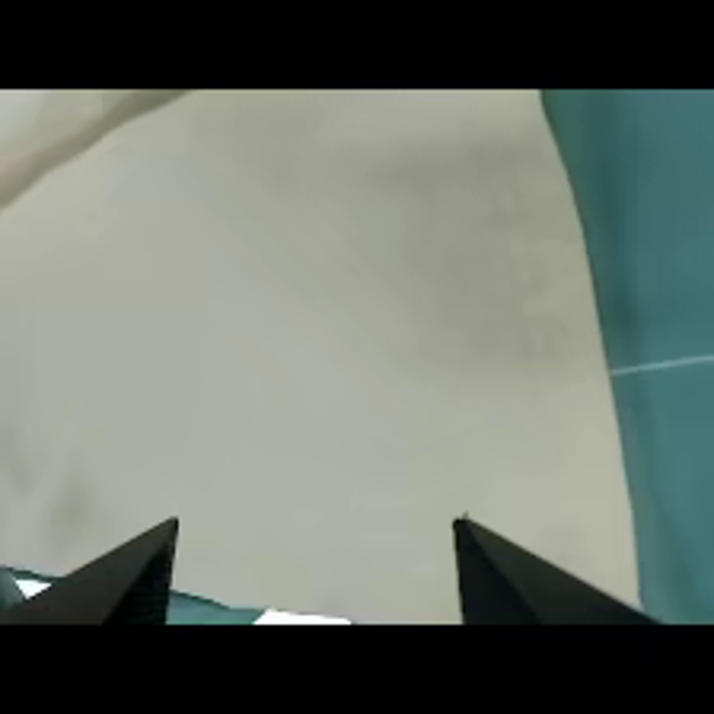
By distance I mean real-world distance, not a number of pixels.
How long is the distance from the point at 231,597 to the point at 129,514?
0.229ft

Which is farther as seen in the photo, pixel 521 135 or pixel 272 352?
pixel 272 352

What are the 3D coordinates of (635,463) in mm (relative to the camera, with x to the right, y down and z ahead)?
(91, 18, 204)

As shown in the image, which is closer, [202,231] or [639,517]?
[639,517]

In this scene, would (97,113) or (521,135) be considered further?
(97,113)

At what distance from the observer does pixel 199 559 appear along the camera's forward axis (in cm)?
34.0

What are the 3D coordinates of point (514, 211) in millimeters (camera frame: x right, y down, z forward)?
(57, -52, 205)

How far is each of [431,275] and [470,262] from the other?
1.4 centimetres

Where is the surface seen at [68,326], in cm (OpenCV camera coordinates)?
(-11.5, -3.4, 34.7)

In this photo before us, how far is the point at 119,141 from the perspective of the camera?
0.29 meters

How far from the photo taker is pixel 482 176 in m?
0.21

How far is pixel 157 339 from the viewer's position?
1.027 ft

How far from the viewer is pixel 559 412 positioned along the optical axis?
0.704ft

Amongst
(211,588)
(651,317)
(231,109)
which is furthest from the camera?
(211,588)

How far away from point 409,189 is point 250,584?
0.613 feet

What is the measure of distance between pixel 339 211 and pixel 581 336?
8.7cm

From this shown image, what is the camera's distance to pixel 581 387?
20.8cm

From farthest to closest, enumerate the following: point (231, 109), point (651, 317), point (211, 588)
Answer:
point (211, 588), point (231, 109), point (651, 317)

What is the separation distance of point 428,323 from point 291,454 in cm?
8.3

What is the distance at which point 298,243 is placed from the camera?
0.25 m

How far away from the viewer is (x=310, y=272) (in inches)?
10.01

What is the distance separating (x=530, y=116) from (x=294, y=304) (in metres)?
0.10

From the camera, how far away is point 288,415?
281 millimetres
